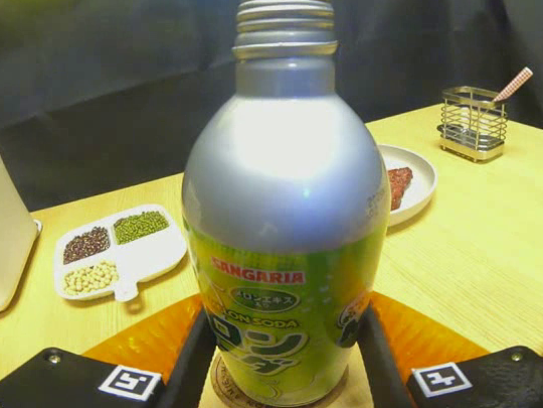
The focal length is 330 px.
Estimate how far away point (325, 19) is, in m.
0.079
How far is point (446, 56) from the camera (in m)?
0.766
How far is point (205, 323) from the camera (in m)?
0.114
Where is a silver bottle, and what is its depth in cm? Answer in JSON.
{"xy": [284, 175], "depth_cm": 7.5}
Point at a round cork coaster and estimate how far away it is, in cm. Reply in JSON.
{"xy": [243, 405], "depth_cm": 13.2}
